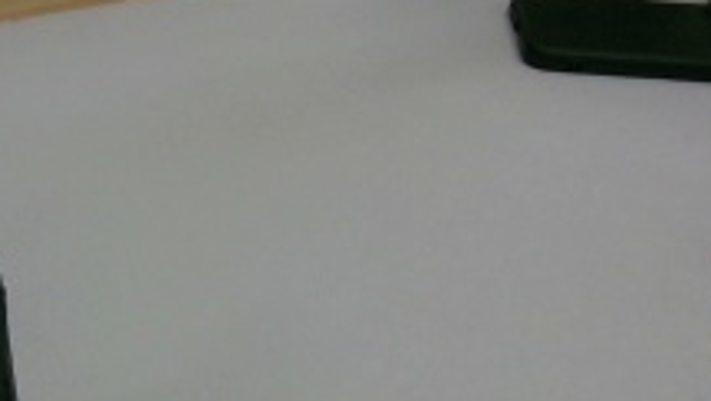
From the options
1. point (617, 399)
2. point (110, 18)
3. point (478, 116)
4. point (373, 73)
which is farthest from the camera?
point (110, 18)

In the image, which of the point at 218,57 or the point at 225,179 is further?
the point at 218,57

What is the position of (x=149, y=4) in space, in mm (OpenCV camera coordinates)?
(-113, -106, 394)

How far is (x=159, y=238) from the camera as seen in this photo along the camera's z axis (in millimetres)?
237

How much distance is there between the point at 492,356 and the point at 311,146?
0.121 metres

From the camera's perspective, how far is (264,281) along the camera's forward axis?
0.737ft

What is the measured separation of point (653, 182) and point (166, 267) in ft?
0.617

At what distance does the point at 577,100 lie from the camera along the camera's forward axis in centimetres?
33.7

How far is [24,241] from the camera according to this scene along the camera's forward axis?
22.9 centimetres

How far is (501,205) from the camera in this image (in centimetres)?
26.8

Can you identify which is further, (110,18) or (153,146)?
(110,18)

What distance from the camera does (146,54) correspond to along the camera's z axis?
0.348 metres

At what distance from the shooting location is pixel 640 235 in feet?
0.852

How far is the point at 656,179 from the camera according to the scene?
0.290m

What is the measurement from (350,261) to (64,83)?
0.170 m

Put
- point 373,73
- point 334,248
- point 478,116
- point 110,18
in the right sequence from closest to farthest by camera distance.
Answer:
point 334,248 → point 478,116 → point 373,73 → point 110,18

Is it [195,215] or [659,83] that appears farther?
[659,83]

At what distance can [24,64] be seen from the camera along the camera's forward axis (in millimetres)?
331

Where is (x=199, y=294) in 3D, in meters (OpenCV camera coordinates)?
(-0.048, 0.029, 0.217)

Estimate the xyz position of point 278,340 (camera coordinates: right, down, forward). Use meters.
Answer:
(-0.023, 0.041, 0.204)

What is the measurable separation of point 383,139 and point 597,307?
0.112 m

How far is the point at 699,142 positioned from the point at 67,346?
0.863 ft

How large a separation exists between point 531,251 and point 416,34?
0.172m
